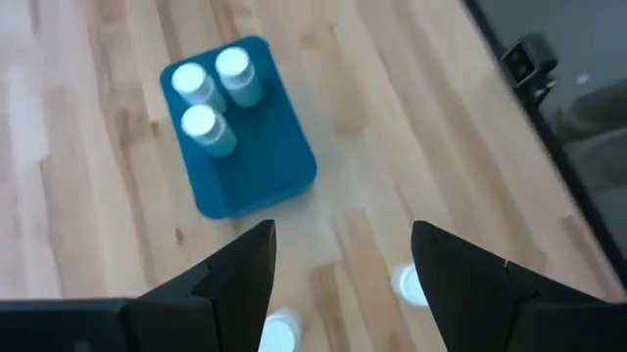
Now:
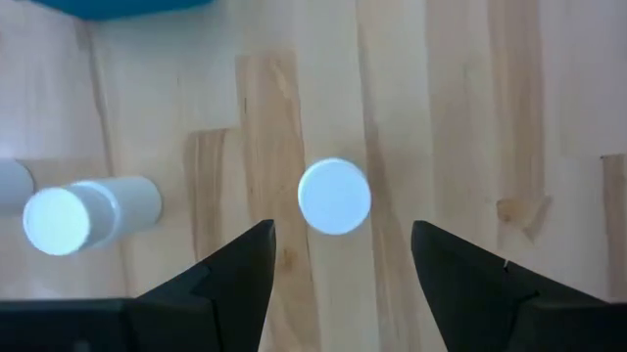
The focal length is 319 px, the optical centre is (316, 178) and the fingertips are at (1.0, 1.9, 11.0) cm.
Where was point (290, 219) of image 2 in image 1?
[386, 307]
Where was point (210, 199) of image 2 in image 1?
[333, 310]
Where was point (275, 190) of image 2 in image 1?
[373, 291]
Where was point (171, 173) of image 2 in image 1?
[305, 298]
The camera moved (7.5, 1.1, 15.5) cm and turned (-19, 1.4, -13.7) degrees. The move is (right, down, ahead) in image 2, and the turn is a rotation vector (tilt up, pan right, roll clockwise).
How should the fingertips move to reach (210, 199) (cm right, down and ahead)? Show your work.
Match in image 1: (333, 310)
Lens distortion: small
Corrected for the turn = (333, 310) rotated by (19, -1.4, 13.7) degrees = (307, 198)
Parallax in x = 307 - 210 = 97 px
Pixels from centre = 307 - 316 = -9 px
Depth = (focal length * move right - pixels from centre * move ahead) / parallax = (319 * 7.5 - (-9) * 15.5) / 97 = (2392.5 - (-139.5)) / 97 = 2532 / 97 = 26.1 cm
Right of the camera = (x - centre x) * depth / focal length = (210 - 316) * 26.1 / 319 = -8.7 cm
Down from the camera = (y - centre y) * depth / focal length = (199 - 178) * 26.1 / 319 = 1.7 cm
Offset = (right, down, depth) - fingertips = (-8.7, 1.7, 26.1) - (1.0, 1.9, 11.0) = (-9.7, -0.2, 15.1) cm
Between the fingers? no
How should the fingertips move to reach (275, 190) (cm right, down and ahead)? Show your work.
Match in image 1: (373, 291)
Lens distortion: small
Corrected for the turn = (373, 291) rotated by (19, -1.4, 13.7) degrees = (347, 190)
Parallax in x = 347 - 275 = 72 px
Pixels from centre = 347 - 316 = 31 px
Depth = (focal length * move right - pixels from centre * move ahead) / parallax = (319 * 7.5 - 31 * 15.5) / 72 = (2392.5 - 480.5) / 72 = 1912 / 72 = 26.6 cm
Right of the camera = (x - centre x) * depth / focal length = (275 - 316) * 26.6 / 319 = -3.4 cm
Down from the camera = (y - centre y) * depth / focal length = (190 - 178) * 26.6 / 319 = 1.0 cm
Offset = (right, down, depth) - fingertips = (-3.4, 1.0, 26.6) - (1.0, 1.9, 11.0) = (-4.4, -0.9, 15.6) cm
Between the fingers? no
